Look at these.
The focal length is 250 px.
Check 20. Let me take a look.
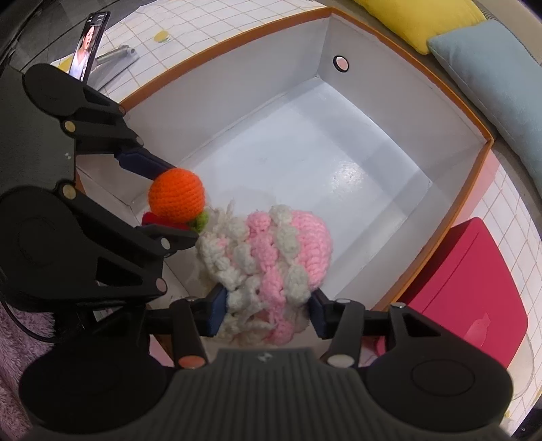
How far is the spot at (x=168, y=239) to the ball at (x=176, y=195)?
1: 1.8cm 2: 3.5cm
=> 2
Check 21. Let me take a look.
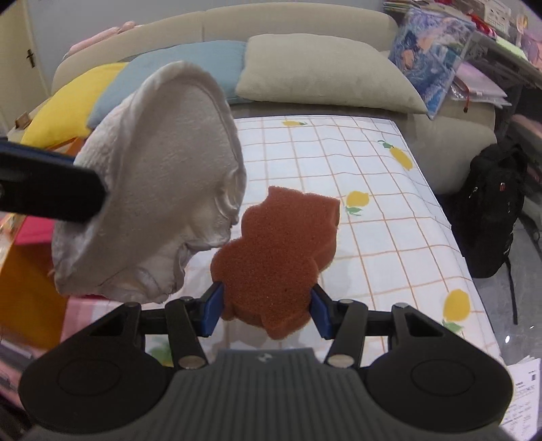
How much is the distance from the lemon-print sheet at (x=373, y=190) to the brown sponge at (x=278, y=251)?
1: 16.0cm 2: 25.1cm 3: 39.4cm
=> 2
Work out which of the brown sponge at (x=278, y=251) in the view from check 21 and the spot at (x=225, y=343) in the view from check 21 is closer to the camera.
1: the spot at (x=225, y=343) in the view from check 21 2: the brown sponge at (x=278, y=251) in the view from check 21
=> 2
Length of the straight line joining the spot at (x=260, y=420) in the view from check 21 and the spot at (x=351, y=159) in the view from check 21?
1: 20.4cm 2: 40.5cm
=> 2
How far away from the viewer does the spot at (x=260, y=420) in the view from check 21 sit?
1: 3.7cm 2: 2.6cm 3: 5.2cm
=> 1
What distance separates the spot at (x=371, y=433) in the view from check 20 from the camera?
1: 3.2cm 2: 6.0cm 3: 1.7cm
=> 1
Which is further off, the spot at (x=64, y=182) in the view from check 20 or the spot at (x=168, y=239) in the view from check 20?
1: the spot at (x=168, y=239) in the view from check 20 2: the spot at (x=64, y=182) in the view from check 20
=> 1
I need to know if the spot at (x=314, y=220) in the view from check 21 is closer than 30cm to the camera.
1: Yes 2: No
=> 1
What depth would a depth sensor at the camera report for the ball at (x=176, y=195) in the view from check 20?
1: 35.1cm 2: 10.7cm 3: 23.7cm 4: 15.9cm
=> 4
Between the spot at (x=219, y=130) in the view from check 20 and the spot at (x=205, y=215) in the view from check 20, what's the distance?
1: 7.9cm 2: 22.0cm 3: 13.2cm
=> 3
